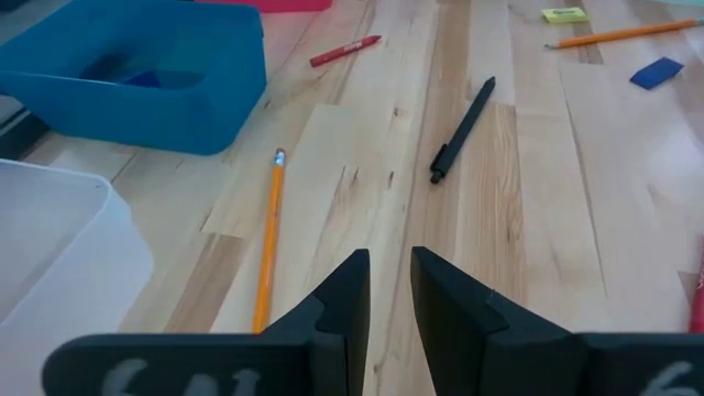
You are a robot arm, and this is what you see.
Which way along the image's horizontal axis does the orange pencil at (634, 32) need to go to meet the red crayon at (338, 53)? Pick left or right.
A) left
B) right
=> A
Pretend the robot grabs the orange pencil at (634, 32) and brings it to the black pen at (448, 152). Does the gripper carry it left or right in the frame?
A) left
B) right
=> A
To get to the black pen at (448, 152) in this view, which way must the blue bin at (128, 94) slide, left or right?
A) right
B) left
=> A
